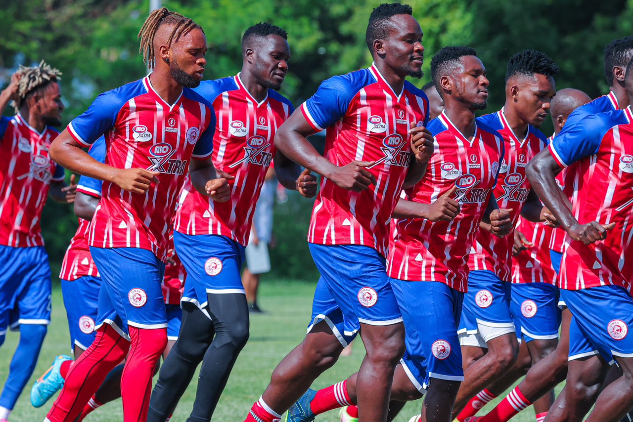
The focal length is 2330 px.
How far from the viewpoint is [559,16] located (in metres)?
62.9

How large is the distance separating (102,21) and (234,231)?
175 feet

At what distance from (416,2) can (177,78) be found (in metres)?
55.8

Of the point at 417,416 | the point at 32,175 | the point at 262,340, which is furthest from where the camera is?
the point at 262,340

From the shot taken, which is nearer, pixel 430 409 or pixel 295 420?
pixel 430 409

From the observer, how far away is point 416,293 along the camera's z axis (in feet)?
43.4

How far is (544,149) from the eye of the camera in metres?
12.5

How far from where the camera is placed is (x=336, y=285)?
12759 millimetres

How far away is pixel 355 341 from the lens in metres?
36.7

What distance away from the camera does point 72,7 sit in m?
66.0

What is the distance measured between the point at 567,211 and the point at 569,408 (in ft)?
3.62

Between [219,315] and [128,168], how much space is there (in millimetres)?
1263

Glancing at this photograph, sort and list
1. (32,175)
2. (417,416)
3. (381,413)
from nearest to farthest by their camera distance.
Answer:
(381,413)
(417,416)
(32,175)

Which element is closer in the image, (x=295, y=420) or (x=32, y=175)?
(x=295, y=420)

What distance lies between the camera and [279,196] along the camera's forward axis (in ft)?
212

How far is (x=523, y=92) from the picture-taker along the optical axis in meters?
15.0

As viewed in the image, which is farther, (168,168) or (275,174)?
(275,174)

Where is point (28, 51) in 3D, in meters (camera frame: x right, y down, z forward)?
(-7.70, -4.27, 62.59)

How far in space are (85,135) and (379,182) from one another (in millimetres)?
1652

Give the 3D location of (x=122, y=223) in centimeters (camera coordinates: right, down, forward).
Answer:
(-107, 7, 1288)

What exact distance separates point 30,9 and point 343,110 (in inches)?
2008

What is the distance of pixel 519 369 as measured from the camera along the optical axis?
53.5 ft

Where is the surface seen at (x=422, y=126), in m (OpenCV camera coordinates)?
(0.58, -0.46, 12.75)
